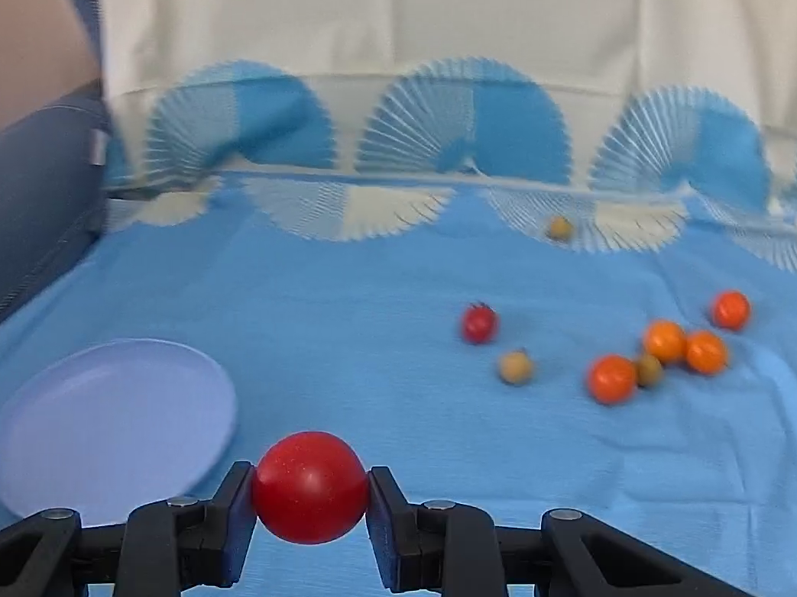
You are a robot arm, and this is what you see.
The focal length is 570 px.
Does the red tomato measure less than 1 centimeter from side to side? Return JSON. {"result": false}
Tell me which of the red tomato and the plate sits nearer to the lens. Return JSON. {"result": "red tomato"}
